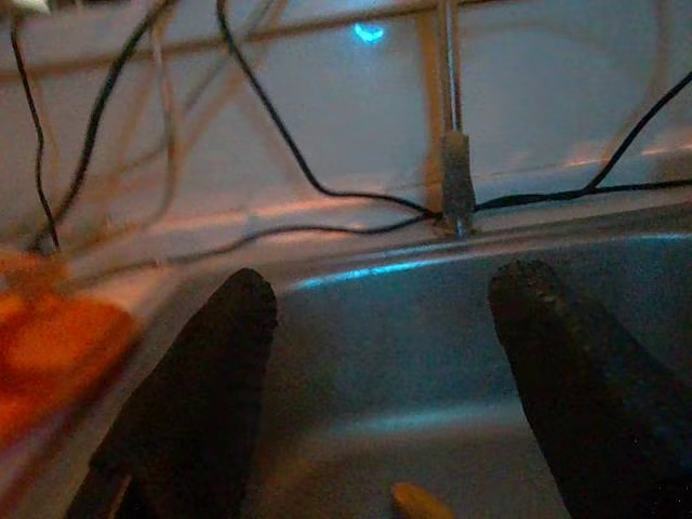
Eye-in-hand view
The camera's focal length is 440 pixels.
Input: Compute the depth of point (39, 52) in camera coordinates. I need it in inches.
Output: roughly 14.7 inches
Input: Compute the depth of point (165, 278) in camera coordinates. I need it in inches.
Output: roughly 16.2 inches
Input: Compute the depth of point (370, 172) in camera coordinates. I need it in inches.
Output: roughly 17.0 inches
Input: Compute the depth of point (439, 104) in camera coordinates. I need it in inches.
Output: roughly 16.0 inches
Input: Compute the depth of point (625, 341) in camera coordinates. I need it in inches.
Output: roughly 2.6 inches
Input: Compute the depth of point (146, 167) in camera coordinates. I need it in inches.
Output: roughly 16.6 inches
